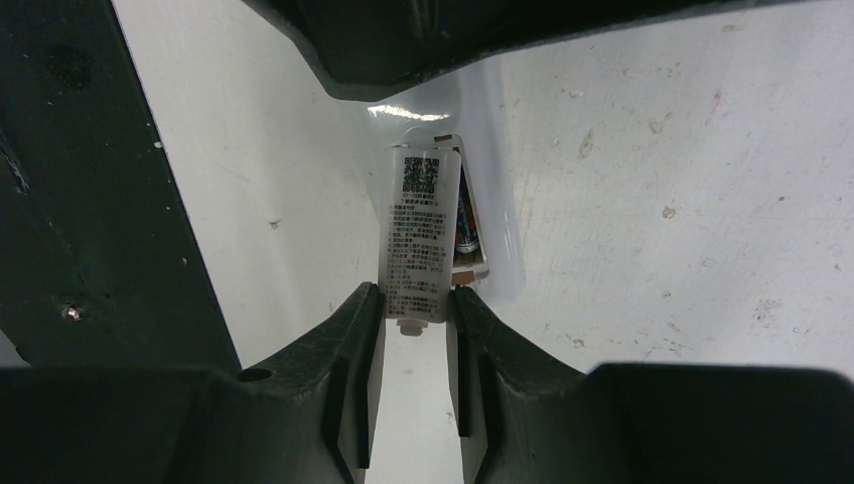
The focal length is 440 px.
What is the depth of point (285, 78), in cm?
14.6
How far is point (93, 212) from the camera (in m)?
0.185
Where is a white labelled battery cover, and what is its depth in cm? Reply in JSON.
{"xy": [415, 243], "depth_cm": 13.9}
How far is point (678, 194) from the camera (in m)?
0.161
